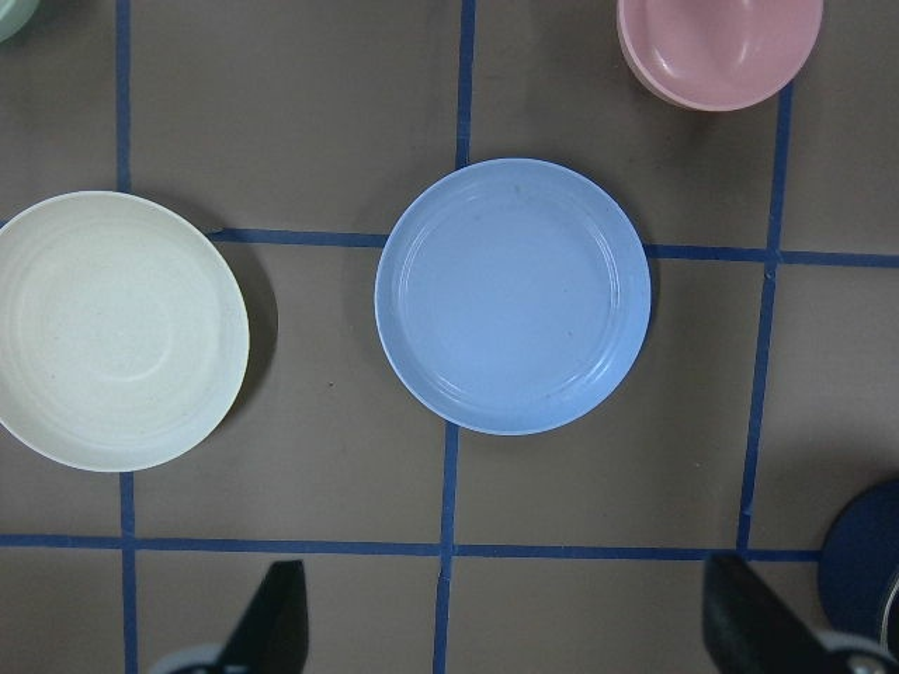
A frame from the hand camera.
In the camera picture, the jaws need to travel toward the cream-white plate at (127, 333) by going up.
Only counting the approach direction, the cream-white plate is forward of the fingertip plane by 12.9 in.
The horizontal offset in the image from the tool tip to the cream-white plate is 10.1 in left.
